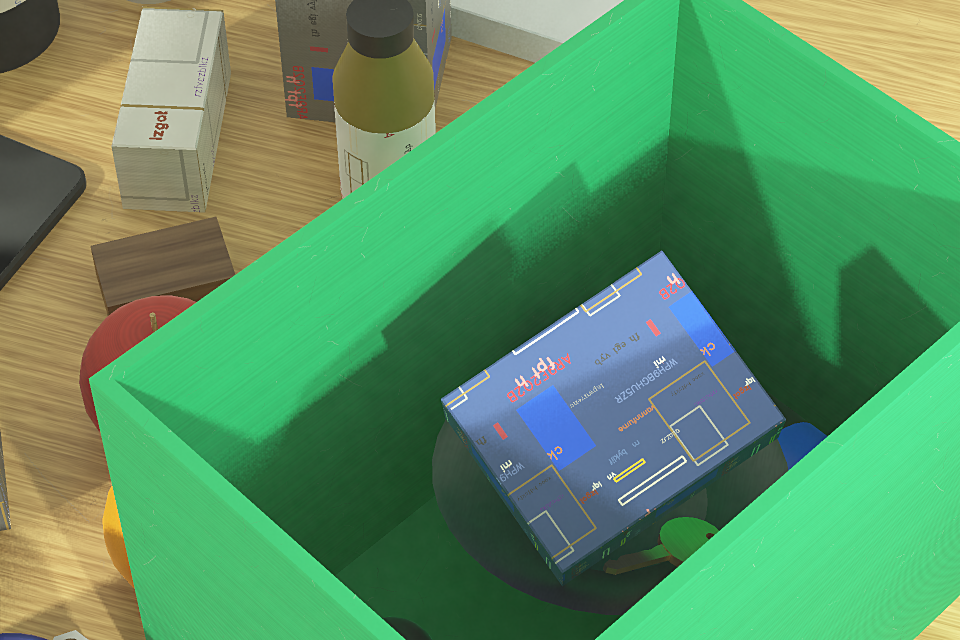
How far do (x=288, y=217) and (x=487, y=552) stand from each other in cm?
30.7

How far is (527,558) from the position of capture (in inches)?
35.46

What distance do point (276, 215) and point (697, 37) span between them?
0.280m

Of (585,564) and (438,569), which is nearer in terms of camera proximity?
(585,564)

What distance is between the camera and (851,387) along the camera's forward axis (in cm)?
101.6

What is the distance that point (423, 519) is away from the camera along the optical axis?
1037 millimetres

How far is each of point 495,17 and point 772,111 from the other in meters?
0.294

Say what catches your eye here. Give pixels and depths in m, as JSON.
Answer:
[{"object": "box", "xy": [172, 110], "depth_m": 1.136}, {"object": "key", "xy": [669, 547], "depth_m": 0.895}]

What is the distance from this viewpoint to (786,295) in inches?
39.88

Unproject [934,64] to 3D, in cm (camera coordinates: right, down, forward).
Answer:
(23.3, -13.1, 121.7)

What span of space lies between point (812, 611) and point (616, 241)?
0.726 ft

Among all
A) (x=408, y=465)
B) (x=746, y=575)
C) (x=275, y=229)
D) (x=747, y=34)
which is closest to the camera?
(x=746, y=575)

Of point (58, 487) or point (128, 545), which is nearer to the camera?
point (128, 545)

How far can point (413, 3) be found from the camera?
1.121 metres

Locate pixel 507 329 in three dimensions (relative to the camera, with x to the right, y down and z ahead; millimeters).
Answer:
(12, 4, 1005)

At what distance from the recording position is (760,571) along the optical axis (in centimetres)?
80.5

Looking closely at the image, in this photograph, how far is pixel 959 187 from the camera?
34.88 inches

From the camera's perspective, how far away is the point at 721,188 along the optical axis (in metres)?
1.004
